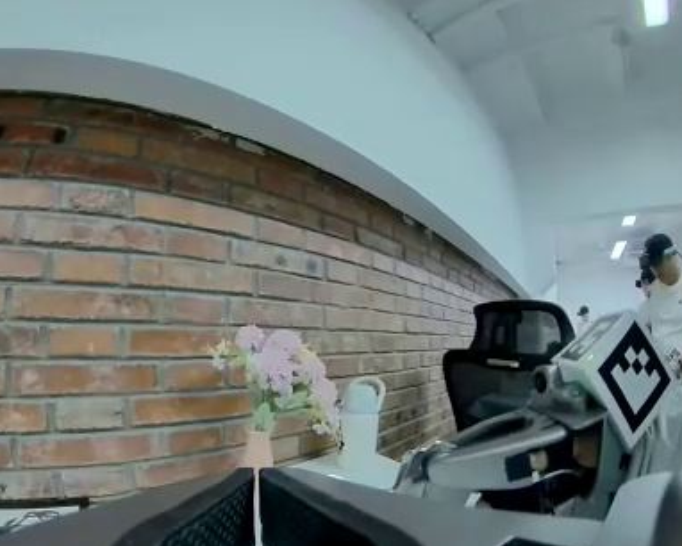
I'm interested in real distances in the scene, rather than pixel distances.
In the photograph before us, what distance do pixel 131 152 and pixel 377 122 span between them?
545 mm

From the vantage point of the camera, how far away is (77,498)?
17.8 cm

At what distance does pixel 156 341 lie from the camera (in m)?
0.345

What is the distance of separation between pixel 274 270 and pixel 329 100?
372 mm

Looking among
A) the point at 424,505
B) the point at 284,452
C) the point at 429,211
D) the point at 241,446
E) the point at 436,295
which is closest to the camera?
the point at 424,505

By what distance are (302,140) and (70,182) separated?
0.431m

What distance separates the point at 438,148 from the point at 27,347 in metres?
1.142

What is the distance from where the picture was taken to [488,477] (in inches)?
6.33

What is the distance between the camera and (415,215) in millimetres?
912

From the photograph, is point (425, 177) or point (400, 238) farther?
point (400, 238)

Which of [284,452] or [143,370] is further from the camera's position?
[284,452]

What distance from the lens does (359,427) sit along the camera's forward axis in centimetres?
50.7

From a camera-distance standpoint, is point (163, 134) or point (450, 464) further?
point (163, 134)

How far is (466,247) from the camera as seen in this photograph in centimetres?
120.1

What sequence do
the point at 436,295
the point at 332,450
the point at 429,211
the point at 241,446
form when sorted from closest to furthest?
the point at 241,446 < the point at 332,450 < the point at 429,211 < the point at 436,295

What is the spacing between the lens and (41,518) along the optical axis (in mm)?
109

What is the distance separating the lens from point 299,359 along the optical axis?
35.9 centimetres

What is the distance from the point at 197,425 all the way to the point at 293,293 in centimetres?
33.1

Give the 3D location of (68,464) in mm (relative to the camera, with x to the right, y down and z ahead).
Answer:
(-383, 270, 190)

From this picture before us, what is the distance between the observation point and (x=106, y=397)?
0.266 meters

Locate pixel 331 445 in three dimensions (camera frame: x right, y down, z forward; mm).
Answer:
(-2, 414, 580)

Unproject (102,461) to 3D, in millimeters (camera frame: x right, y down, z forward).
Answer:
(-345, 277, 231)

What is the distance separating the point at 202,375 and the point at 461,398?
0.855 meters
